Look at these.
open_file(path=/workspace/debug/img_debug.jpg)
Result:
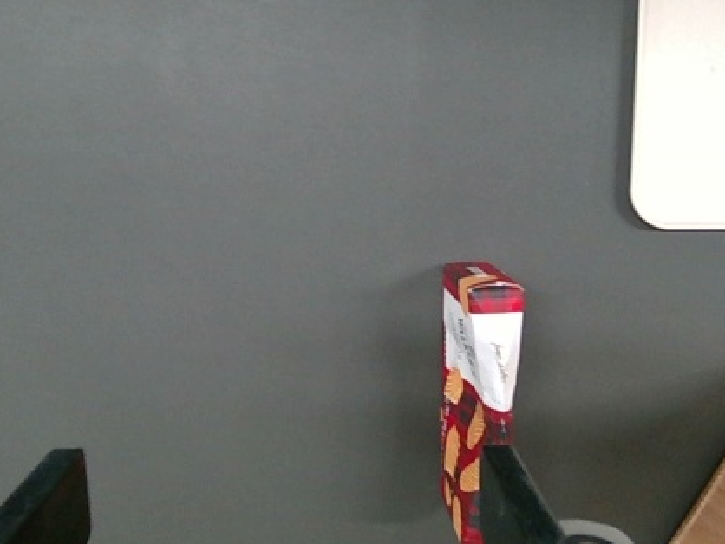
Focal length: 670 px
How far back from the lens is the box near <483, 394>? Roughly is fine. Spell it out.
twenty inches
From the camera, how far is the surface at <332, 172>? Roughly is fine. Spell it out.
twenty-three inches
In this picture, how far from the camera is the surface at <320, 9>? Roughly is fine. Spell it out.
twenty-two inches
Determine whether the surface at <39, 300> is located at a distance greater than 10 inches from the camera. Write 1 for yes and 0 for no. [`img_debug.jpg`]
1
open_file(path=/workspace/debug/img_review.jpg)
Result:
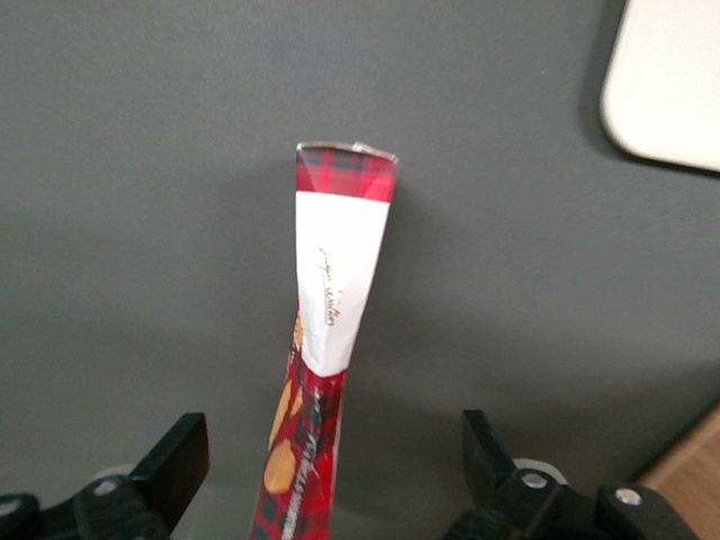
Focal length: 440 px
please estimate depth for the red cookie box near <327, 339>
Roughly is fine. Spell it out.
seven inches
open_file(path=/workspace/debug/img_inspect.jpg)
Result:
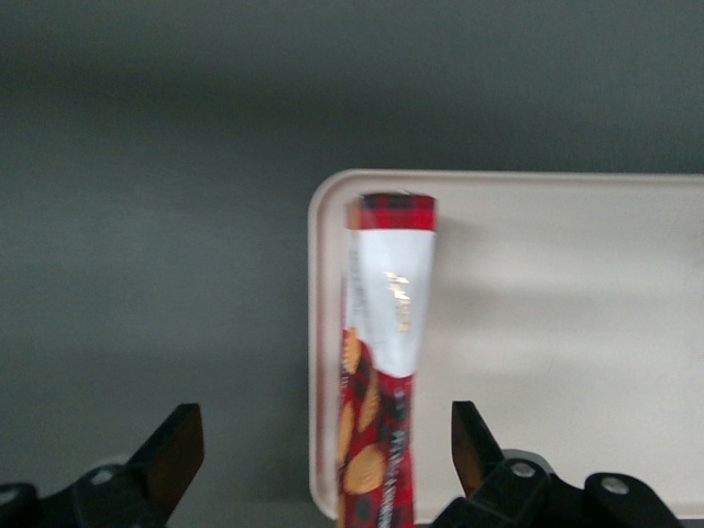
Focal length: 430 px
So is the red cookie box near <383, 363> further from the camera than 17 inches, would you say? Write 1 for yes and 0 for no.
0
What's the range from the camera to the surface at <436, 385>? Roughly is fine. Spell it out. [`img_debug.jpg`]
twenty-four inches
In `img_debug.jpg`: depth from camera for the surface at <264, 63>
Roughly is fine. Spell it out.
twenty-two inches
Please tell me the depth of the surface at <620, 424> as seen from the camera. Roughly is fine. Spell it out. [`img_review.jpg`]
twelve inches
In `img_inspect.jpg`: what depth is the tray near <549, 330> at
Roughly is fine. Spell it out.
thirteen inches
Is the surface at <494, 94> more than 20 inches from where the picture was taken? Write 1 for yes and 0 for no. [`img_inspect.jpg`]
0
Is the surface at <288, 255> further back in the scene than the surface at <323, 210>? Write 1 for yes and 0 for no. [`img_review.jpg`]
1
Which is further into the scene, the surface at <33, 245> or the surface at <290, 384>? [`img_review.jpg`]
the surface at <33, 245>
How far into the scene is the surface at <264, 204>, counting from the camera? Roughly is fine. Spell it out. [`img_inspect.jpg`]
twelve inches
